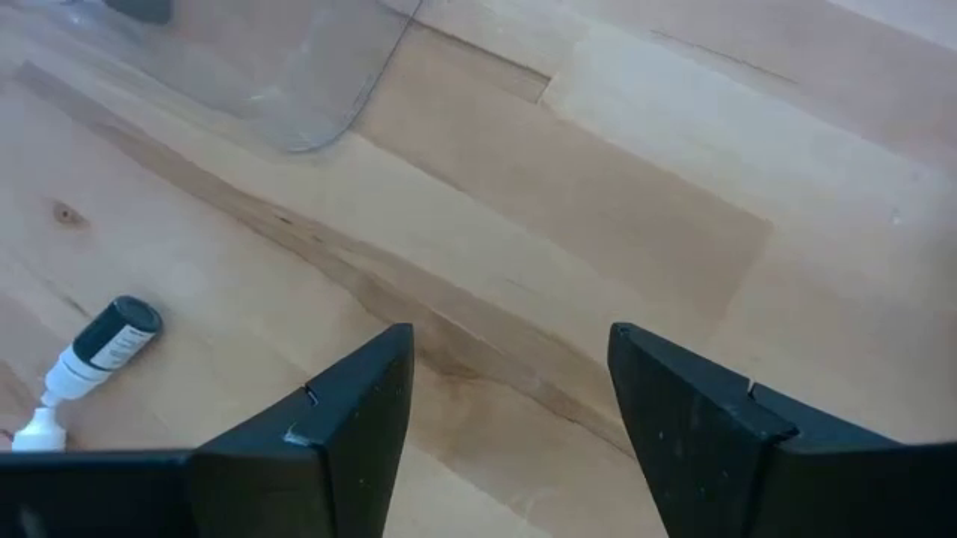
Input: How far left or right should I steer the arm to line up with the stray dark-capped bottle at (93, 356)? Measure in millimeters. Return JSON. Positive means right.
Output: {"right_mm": -151}
